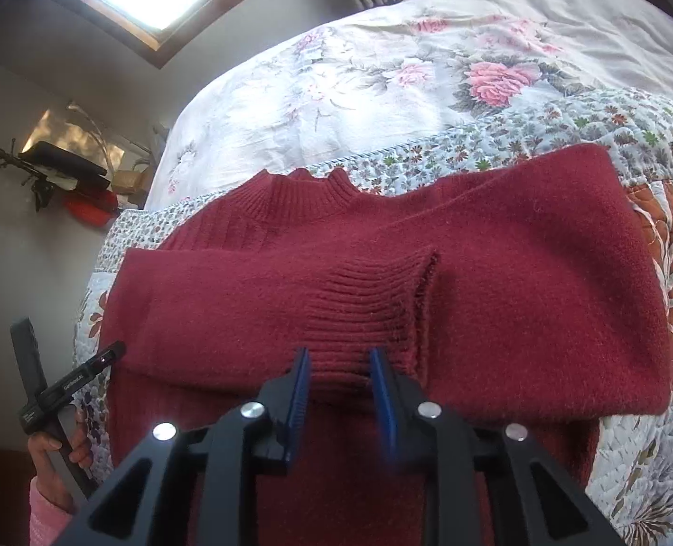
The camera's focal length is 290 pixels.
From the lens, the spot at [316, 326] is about 14.8 cm away.
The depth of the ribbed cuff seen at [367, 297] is 14.3 cm.
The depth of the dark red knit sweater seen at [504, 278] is 11.7 cm.
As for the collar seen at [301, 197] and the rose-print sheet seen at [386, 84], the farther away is the rose-print sheet.
